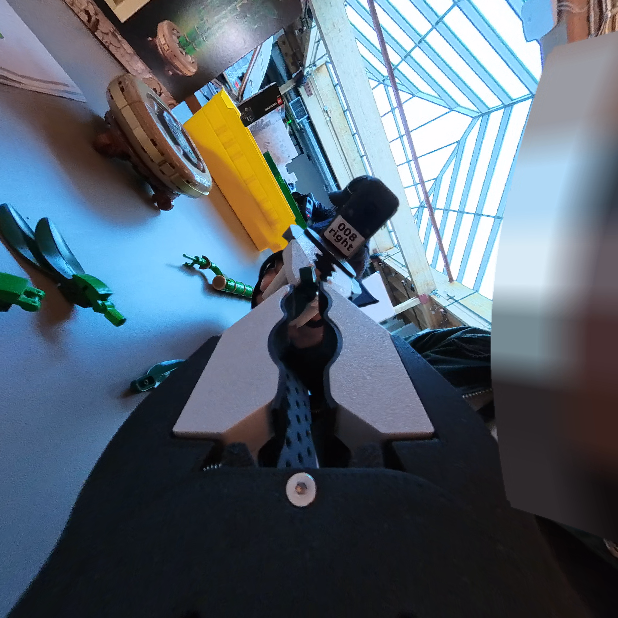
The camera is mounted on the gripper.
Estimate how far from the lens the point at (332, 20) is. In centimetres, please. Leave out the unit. 465.8
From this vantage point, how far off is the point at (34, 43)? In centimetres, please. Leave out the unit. 19.7
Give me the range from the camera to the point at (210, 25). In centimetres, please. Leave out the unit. 35.4
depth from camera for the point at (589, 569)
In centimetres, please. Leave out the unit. 17.2
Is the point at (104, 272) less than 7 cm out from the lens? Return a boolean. False
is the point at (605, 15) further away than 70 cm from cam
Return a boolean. True
